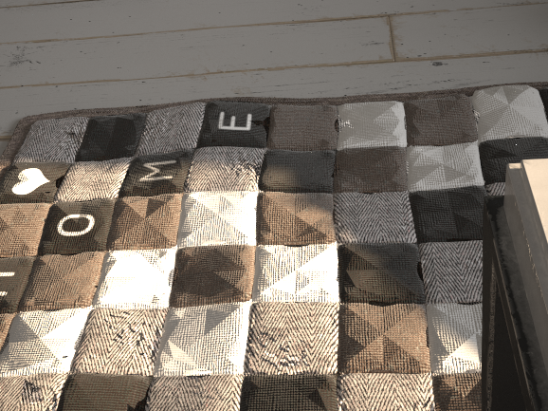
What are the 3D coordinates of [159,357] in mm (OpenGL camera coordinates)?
(-139, -182, -1037)

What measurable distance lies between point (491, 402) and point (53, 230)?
29.9 inches

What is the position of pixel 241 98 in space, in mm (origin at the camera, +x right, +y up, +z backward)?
(-55, 181, -1411)

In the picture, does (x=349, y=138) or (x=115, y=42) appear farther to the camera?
(x=115, y=42)

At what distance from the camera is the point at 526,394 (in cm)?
43

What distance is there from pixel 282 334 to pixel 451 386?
0.67 ft

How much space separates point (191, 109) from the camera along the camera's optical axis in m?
1.38

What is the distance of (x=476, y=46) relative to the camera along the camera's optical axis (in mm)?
1474

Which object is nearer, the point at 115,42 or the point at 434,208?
the point at 434,208

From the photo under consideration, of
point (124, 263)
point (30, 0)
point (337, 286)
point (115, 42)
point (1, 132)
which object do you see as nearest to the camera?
point (337, 286)

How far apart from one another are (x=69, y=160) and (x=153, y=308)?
35 centimetres

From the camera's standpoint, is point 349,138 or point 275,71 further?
point 275,71

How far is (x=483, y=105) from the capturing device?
51.9 inches

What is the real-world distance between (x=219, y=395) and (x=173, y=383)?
58 millimetres

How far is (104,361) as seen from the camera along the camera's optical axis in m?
1.03

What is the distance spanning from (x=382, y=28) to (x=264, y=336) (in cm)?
74

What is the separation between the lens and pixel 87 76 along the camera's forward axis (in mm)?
1546

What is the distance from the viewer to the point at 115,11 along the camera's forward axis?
1.71 meters

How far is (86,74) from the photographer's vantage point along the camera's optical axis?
155cm

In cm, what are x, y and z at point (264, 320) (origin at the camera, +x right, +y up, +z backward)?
(-1, -14, -105)

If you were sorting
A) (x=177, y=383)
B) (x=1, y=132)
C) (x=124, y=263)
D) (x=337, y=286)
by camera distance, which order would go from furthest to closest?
(x=1, y=132) > (x=124, y=263) > (x=337, y=286) > (x=177, y=383)

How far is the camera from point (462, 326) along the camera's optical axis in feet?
3.32

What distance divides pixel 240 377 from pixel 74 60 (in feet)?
2.74
